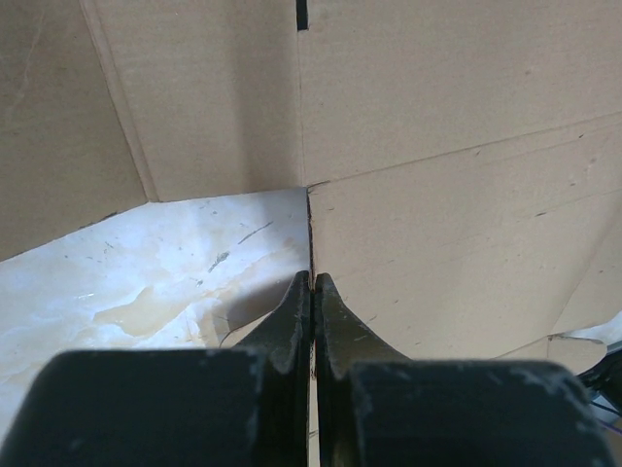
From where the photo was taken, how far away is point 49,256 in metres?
0.152

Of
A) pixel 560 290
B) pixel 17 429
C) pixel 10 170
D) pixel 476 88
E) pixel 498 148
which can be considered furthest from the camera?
pixel 560 290

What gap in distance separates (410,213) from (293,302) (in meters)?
0.103

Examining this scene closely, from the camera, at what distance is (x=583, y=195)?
0.799 feet

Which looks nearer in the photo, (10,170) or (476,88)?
(10,170)

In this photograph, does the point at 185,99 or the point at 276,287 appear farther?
the point at 276,287

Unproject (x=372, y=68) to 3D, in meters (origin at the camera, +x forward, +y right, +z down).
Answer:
(0.140, 0.021, -0.061)

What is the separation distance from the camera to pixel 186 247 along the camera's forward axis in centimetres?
17.2

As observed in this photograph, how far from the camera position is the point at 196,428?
30mm

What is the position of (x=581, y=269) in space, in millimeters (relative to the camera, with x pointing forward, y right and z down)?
(298, 211, 28)

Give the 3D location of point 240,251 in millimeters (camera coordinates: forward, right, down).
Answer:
(185, -37, 8)

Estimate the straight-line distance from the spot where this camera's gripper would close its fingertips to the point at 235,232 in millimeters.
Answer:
52

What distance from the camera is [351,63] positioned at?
136 mm

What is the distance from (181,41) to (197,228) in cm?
8.1

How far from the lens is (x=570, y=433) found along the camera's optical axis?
30 mm

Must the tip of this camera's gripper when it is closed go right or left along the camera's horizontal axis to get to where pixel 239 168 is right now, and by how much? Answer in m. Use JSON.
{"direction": "left", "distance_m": 0.029}

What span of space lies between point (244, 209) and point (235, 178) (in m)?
0.032

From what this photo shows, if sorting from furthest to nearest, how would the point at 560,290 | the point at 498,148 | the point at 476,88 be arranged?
the point at 560,290 → the point at 498,148 → the point at 476,88

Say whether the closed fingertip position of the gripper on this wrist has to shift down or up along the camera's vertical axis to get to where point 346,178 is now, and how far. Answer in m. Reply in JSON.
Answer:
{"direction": "up", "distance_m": 0.043}

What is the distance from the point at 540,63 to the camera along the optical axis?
0.170 meters

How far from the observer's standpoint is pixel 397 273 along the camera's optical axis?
219mm

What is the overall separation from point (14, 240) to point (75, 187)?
0.027 metres

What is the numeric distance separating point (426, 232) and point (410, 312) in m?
0.067

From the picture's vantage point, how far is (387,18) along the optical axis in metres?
0.132

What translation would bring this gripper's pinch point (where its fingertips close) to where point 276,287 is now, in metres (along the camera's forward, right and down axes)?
(0.058, -0.022, 0.010)

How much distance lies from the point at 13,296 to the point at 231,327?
10.0 cm

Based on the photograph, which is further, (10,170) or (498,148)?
(498,148)
